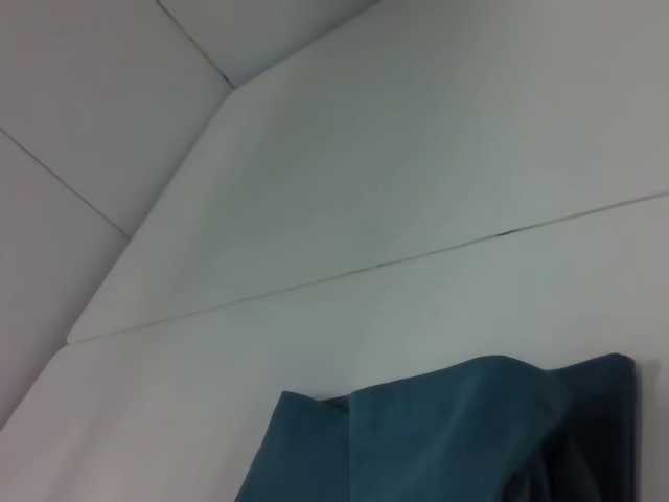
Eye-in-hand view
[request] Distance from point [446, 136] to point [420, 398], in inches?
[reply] 12.0 inches
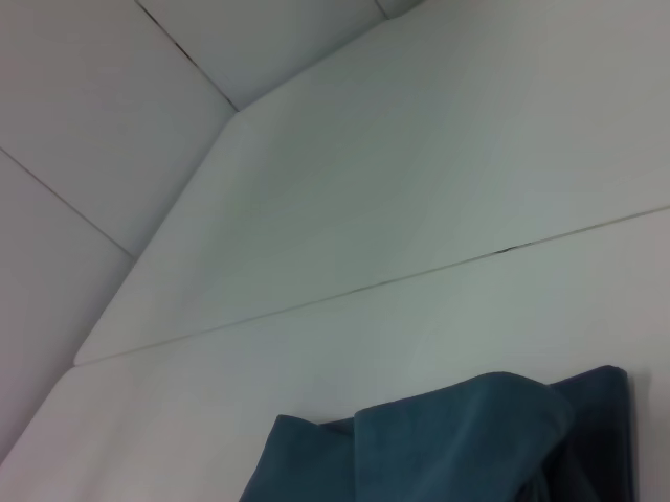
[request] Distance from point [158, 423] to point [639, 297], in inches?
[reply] 18.1 inches
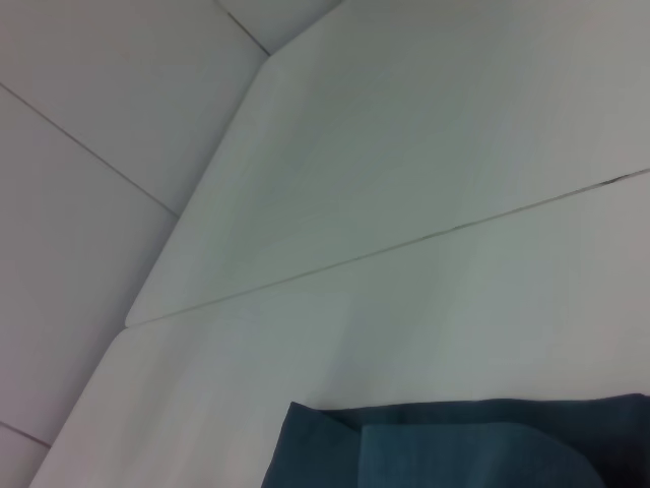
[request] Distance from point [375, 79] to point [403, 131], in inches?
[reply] 6.5 inches
